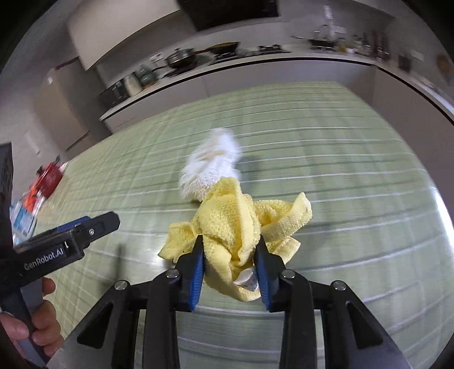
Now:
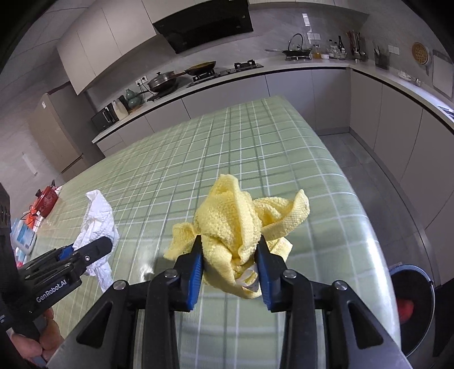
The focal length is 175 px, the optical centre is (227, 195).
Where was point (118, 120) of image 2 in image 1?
[129, 96]
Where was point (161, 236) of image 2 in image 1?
hidden
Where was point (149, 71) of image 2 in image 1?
[166, 47]
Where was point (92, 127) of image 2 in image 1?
[100, 103]
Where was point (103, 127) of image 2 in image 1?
[113, 104]
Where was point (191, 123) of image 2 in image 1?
[252, 91]
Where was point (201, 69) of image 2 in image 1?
[224, 48]
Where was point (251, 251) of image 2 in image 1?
moved
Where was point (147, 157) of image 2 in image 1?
[203, 121]
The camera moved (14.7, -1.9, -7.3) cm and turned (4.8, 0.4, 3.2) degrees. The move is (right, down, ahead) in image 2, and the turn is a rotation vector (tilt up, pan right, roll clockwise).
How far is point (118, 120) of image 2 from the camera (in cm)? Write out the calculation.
In image 1: (129, 96)
Lens distortion: too large to triangulate
Estimated depth ≈ 163.4 cm
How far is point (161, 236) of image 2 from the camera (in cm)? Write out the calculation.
In image 1: hidden, so can't triangulate
Estimated depth ≈ 21.7 cm
